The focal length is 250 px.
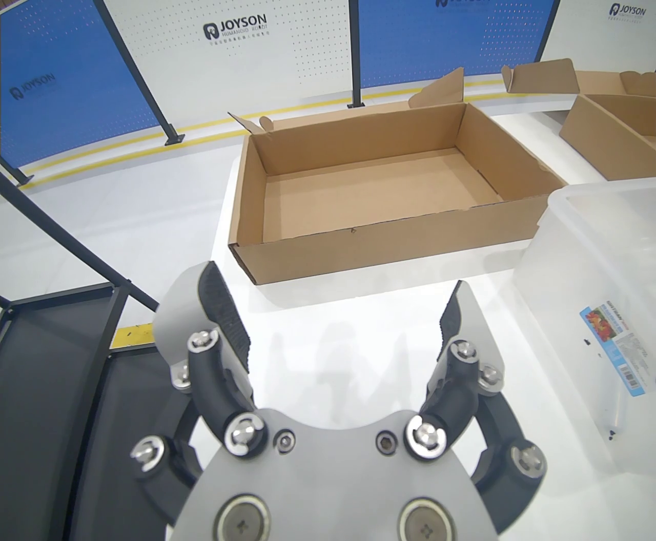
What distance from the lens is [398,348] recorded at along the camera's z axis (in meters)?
0.209

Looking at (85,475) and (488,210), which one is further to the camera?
(85,475)

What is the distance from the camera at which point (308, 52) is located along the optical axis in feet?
4.529

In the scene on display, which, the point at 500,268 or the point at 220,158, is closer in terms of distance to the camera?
the point at 500,268

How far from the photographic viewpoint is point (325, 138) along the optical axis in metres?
0.346

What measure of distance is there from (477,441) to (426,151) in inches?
14.90

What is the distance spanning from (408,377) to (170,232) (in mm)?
1390

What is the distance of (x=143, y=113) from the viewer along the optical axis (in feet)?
5.157

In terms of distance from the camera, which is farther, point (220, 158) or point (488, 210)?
point (220, 158)

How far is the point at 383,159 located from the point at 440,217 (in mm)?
208

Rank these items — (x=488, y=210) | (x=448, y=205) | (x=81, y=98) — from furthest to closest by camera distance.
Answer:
(x=81, y=98), (x=448, y=205), (x=488, y=210)

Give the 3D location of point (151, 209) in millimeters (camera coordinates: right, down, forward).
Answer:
(-972, -355, 1371)

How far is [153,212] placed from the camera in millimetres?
1355

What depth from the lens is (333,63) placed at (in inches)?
57.04

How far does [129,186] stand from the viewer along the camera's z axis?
152.4 cm

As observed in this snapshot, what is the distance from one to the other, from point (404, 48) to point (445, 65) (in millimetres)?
324

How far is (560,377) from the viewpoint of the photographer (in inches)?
7.07

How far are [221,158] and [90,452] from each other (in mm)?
1594

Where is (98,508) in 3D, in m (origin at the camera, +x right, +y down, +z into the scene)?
(-0.566, 0.600, 0.539)

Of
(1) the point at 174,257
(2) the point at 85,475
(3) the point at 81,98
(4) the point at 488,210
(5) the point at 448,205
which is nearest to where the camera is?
(4) the point at 488,210

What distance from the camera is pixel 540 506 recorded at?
0.137 metres

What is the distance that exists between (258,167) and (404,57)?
173.5 centimetres

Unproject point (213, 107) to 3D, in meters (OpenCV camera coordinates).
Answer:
(-0.722, -1.093, 1.587)
